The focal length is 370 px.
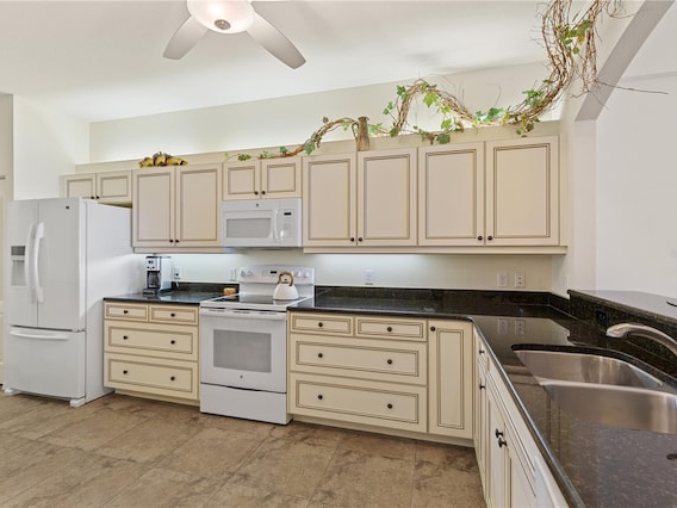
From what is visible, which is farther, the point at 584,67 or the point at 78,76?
the point at 78,76

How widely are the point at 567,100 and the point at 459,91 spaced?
0.90m

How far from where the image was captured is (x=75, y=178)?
3754 millimetres

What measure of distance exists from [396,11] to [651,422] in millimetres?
2424

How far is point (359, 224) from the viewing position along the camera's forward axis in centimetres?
292

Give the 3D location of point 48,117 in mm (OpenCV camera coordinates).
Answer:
(-3065, -1440, 3836)

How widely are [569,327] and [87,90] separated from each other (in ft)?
14.3

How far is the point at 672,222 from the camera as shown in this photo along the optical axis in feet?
7.58

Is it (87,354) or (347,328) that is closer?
(347,328)

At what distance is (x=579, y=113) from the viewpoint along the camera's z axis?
2261mm

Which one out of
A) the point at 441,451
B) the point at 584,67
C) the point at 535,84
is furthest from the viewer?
the point at 535,84

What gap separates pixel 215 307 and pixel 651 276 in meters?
3.01

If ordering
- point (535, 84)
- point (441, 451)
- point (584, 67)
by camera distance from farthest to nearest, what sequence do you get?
point (535, 84)
point (441, 451)
point (584, 67)

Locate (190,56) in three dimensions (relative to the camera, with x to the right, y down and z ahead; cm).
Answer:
(-116, -154, 286)

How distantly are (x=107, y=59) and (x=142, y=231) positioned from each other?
4.86 ft

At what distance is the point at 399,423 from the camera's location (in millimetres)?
2523

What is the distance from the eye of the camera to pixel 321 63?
2.95m

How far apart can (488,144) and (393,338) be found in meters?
1.53

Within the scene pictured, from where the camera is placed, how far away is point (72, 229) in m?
3.13

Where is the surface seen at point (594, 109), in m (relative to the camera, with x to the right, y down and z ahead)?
(1.52, -0.86, 2.22)

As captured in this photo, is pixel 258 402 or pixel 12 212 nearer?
pixel 258 402

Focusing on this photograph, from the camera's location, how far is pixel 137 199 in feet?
11.6

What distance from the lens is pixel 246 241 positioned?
315 cm
